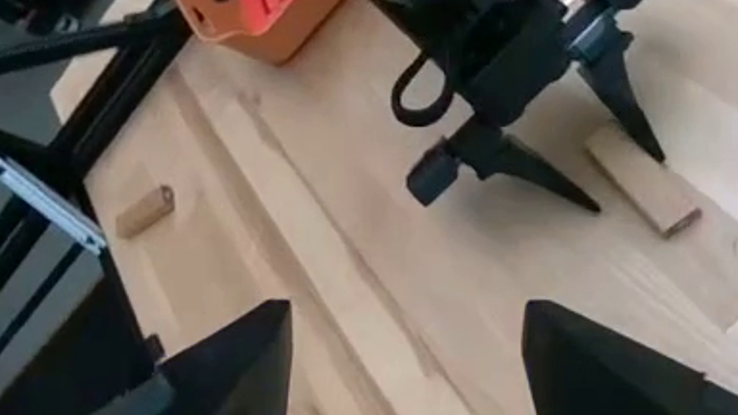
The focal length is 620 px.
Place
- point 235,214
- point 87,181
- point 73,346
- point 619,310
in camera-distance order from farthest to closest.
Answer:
point 73,346 > point 87,181 > point 235,214 > point 619,310

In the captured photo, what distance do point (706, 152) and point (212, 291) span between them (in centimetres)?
40.3

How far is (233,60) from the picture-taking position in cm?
62.7

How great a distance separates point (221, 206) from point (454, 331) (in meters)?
0.27

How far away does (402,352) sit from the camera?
432 millimetres

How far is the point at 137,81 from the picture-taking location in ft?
2.27

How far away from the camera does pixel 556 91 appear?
16.47 inches

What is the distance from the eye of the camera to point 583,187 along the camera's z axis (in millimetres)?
390

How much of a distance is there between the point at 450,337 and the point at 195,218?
0.973ft

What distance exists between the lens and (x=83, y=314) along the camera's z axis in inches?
84.17

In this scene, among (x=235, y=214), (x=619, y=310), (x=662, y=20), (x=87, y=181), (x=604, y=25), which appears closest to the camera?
(x=604, y=25)

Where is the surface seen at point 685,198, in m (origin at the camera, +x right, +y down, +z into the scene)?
(0.178, -0.005, 0.354)

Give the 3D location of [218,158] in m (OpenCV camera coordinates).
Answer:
(-0.146, -0.047, 0.599)

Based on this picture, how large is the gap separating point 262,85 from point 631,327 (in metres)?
0.39

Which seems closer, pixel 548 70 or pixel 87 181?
pixel 548 70

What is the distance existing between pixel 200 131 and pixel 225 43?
0.13 m

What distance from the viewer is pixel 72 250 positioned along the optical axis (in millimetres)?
2265

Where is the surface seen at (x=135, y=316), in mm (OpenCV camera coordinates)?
(-232, 108, 610)

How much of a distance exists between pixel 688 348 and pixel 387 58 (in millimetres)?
307

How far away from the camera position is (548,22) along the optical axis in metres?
0.32

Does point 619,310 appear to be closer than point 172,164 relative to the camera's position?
Yes

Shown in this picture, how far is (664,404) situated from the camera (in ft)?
0.22

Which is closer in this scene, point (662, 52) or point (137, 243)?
point (662, 52)
